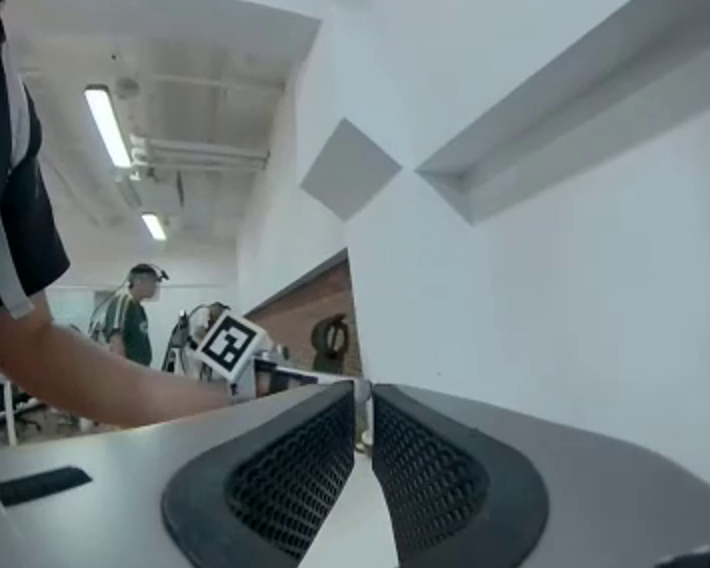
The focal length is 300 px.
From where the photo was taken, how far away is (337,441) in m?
0.104

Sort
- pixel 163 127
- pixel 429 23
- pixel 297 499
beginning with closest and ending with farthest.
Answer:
pixel 297 499, pixel 429 23, pixel 163 127

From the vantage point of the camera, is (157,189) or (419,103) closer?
(419,103)

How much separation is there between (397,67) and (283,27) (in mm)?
469

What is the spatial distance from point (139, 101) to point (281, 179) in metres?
1.677

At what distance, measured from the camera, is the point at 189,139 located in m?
2.800

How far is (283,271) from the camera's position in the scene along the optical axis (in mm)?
2205

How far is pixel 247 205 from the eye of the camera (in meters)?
4.101

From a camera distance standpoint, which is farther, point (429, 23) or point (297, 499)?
point (429, 23)

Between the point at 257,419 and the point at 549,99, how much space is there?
66.9 cm

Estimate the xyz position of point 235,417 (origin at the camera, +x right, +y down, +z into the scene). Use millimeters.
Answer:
(-36, 41, 87)

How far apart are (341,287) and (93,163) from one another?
4.035 metres

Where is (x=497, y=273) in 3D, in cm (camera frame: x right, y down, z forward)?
(34.8, -2.0, 70.1)

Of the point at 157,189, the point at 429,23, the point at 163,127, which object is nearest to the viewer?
the point at 429,23

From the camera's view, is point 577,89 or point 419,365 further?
point 419,365

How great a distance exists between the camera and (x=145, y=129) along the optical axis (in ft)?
8.262

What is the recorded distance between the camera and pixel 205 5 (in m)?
0.671

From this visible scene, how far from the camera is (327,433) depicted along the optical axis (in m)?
0.098

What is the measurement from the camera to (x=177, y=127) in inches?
102.48

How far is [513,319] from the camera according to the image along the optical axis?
669mm

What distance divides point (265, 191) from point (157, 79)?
139.2 cm

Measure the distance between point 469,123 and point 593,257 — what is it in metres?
0.363

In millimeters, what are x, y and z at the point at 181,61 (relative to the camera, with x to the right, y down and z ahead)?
(-1377, -1663, 1756)
